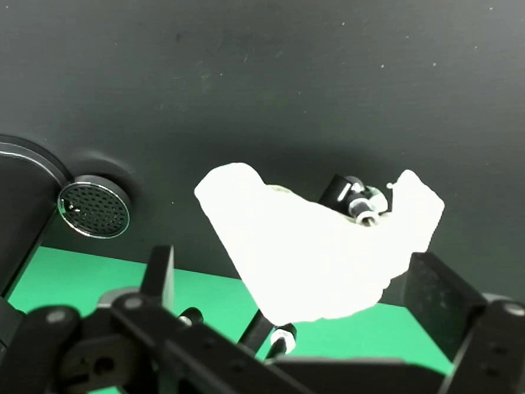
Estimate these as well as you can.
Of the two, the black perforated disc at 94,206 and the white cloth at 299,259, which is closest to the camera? white cloth
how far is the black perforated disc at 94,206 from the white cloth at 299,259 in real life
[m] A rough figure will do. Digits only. 0.30
